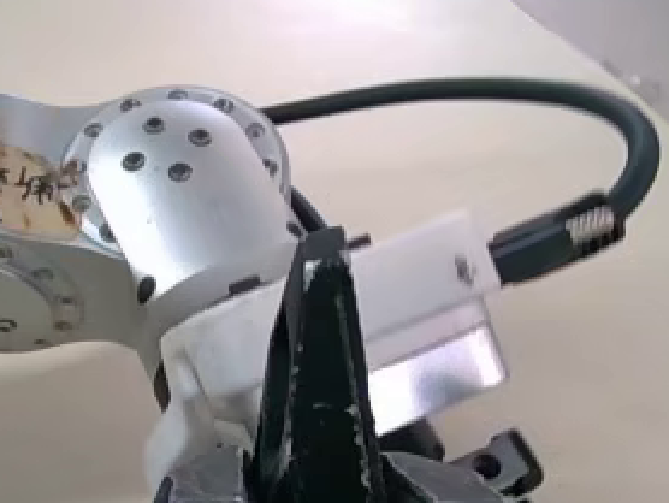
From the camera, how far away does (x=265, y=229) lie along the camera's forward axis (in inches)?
8.06

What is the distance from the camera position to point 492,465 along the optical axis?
20.0 cm

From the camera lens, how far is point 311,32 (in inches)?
19.63

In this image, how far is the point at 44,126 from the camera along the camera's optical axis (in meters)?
0.226

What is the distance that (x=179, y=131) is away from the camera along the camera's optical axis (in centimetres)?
22.0

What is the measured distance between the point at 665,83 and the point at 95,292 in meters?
0.291

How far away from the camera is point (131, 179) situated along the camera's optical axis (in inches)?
8.38

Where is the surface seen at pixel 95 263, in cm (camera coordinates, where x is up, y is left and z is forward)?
(-0.3, 5.5, 21.1)

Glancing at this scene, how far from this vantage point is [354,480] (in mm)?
81

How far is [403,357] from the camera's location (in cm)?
15.1

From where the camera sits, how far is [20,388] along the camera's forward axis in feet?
0.964

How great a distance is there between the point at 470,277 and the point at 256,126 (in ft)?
0.321

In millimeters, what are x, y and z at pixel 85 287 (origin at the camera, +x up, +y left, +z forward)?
(-8, 59, 216)

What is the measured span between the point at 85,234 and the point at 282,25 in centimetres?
32.2

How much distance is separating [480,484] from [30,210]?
15.7cm

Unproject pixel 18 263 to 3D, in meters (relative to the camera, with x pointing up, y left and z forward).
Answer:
(-0.003, 0.074, 0.213)
